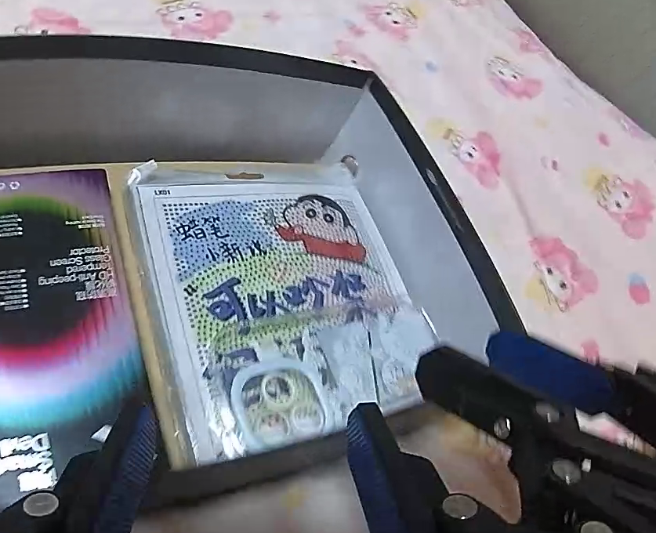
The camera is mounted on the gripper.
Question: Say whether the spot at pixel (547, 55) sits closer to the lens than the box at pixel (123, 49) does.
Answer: Nope.

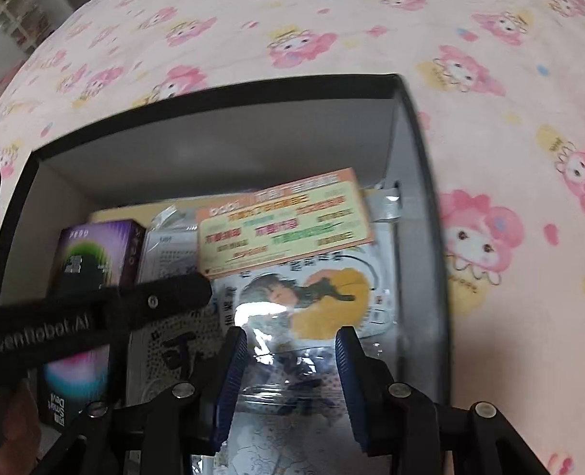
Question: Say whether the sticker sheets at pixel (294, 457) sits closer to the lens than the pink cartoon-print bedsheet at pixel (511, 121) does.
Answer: Yep.

